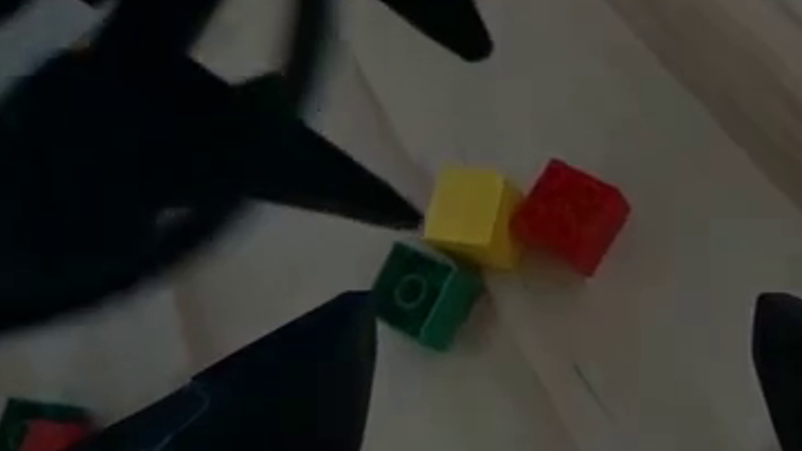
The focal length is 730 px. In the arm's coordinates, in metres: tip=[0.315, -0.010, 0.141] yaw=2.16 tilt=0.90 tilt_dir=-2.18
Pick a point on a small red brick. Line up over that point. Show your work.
Small red brick: pixel (573, 213)
Going straight down, the gripper lands at: (733, 441)
Error right in the picture ≈ -0.043 m
Error up in the picture ≈ 0.081 m
Picture right, in the arm's axes = (cos(yaw), sin(yaw)) = (cos(2.16), sin(2.16)) = (-0.556, 0.831)
Picture up, in the arm's axes = (-sin(yaw), cos(yaw)) = (-0.831, -0.556)
Move = error right · picture right + error up · picture up = -0.043 · (-0.556, 0.831) + 0.081 · (-0.831, -0.556) = (-0.043, -0.081) m
Target = tip + move = (0.315, -0.010) + (-0.043, -0.081) = (0.272, -0.091) m
Distance to move = √((-0.043)² + (-0.081)²) = 0.092 m
Lined up to begin with (within 0.02 m)? 0.092 ≥ 0.02, so no
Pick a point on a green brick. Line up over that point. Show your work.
Green brick: pixel (430, 289)
Going straight down, the gripper lands at: (733, 441)
Error right in the picture ≈ -0.100 m
Error up in the picture ≈ 0.059 m
Picture right, in the arm's axes = (cos(yaw), sin(yaw)) = (cos(2.16), sin(2.16)) = (-0.556, 0.831)
Picture up, in the arm's axes = (-sin(yaw), cos(yaw)) = (-0.831, -0.556)
Move = error right · picture right + error up · picture up = -0.100 · (-0.556, 0.831) + 0.059 · (-0.831, -0.556) = (0.007, -0.116) m
Target = tip + move = (0.315, -0.010) + (0.007, -0.116) = (0.322, -0.126) m
Distance to move = √(0.007² + (-0.116)²) = 0.116 m
Lined up to begin with (within 0.02 m)? 0.116 ≥ 0.02, so no
